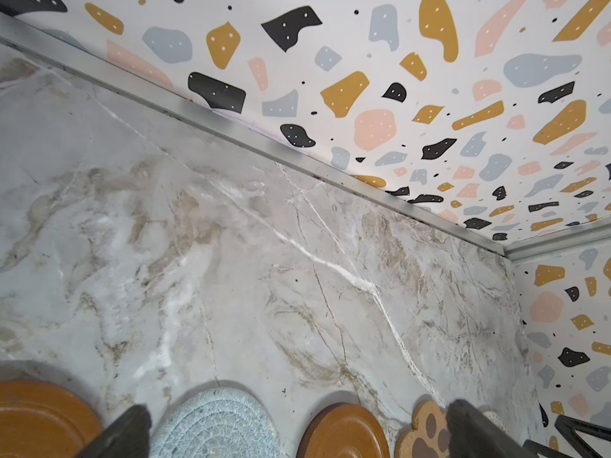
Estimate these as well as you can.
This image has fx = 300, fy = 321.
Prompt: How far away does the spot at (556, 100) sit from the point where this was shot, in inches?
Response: ~13.0 in

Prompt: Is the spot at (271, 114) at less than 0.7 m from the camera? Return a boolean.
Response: true

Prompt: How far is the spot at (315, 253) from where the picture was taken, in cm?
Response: ~32.7 cm

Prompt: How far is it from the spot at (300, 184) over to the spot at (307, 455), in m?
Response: ~0.247 m

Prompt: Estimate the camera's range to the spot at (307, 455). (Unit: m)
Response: ~0.243 m

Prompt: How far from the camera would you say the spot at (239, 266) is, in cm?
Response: ~27.0 cm

